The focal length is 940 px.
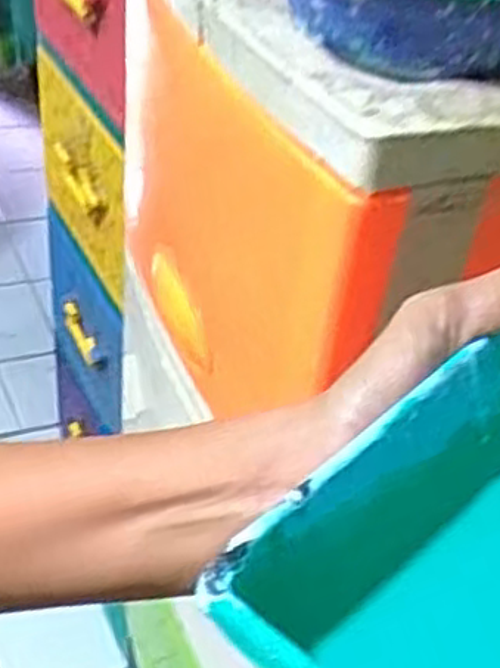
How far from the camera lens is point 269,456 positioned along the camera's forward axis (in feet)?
0.910

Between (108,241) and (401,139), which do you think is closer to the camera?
(401,139)

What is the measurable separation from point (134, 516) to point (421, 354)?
9.8cm

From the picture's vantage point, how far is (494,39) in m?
0.509

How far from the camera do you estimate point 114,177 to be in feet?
3.465

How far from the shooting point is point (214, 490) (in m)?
0.279

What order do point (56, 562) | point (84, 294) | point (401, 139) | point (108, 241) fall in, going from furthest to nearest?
point (84, 294) → point (108, 241) → point (401, 139) → point (56, 562)

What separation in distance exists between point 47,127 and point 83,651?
2.696ft

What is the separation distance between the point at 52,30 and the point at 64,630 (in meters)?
0.894

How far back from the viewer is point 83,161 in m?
1.114

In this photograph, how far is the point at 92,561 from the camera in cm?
28.5

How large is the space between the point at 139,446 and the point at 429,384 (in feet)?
0.302

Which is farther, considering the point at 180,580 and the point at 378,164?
the point at 378,164

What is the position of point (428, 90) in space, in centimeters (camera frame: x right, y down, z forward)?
(9.0, -12.2, 49.8)

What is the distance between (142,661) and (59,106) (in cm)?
74.1

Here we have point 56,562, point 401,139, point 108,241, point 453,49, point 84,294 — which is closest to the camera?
point 56,562

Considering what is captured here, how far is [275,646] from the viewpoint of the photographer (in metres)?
0.197

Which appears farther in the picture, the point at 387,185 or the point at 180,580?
the point at 387,185

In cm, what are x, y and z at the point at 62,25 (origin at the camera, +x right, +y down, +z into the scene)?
(-22.5, -36.5, 117.1)

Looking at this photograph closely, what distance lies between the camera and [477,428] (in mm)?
285

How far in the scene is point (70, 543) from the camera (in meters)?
0.286

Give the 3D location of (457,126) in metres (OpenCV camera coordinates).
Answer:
(0.100, -0.099, 0.469)
